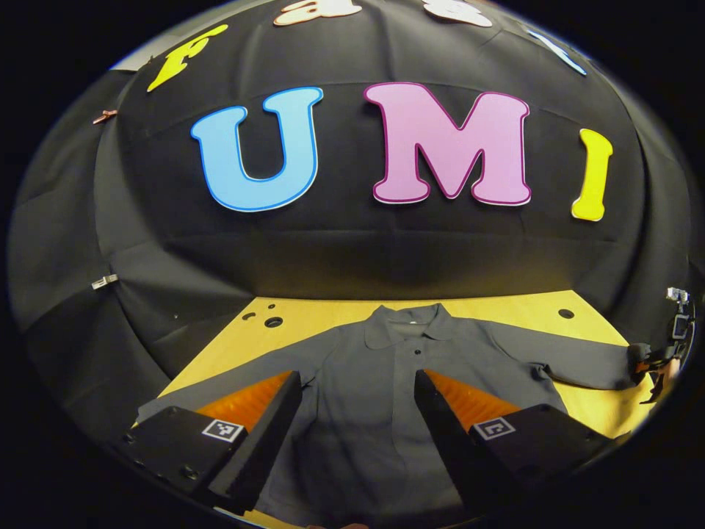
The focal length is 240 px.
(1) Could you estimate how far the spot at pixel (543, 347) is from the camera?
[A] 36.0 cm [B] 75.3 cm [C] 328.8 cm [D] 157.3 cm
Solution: A
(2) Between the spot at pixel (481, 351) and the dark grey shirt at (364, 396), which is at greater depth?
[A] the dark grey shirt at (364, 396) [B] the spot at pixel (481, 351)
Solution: B
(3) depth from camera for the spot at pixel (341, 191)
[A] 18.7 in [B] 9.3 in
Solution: A
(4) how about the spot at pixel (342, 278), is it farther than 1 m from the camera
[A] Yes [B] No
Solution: B
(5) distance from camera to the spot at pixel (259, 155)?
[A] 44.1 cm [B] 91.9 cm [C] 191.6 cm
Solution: A
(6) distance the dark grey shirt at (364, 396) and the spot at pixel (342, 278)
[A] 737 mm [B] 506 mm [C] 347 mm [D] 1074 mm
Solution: C
